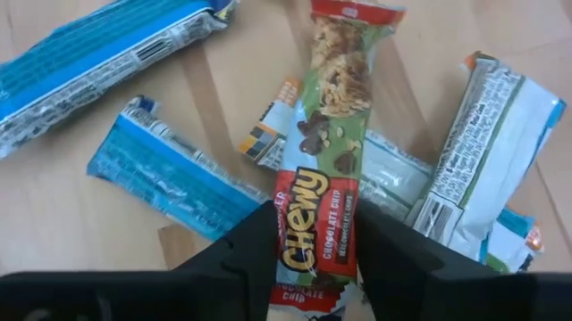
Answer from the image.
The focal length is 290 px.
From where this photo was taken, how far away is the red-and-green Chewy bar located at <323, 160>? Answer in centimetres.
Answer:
9.9 centimetres
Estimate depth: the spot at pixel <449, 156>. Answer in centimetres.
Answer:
11.1 centimetres
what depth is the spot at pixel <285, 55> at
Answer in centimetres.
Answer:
14.1 centimetres
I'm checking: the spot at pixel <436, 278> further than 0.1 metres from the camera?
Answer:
no
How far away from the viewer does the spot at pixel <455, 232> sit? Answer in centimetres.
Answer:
10.6 centimetres
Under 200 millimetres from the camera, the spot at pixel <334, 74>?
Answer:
yes
